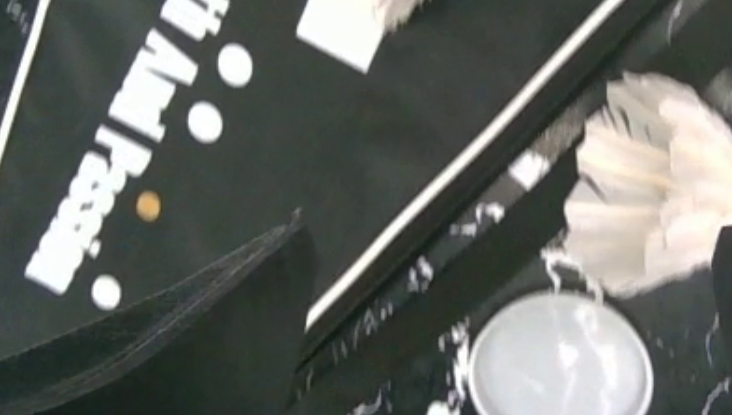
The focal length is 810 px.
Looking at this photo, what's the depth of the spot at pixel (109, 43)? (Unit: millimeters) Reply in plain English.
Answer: The camera sees the spot at pixel (109, 43) at a depth of 277 mm.
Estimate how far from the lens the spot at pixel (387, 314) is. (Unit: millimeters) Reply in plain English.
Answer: The camera is separated from the spot at pixel (387, 314) by 306 mm.
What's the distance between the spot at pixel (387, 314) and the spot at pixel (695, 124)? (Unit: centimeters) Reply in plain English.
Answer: Measured in 3D, the distance from the spot at pixel (387, 314) to the spot at pixel (695, 124) is 14.3 cm.
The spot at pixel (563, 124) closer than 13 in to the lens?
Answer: yes
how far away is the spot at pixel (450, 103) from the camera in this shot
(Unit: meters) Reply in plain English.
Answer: The depth of the spot at pixel (450, 103) is 0.252 m.
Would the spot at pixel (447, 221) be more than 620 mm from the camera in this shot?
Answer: no
